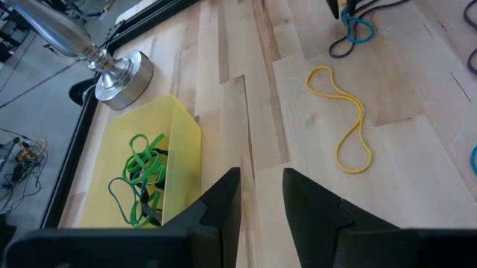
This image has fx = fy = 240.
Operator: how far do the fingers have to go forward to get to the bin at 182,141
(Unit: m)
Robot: Around 0.172 m.
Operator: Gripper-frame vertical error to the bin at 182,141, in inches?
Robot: 1.9 in down.
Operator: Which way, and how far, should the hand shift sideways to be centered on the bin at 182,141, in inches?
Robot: 3.1 in to the left.
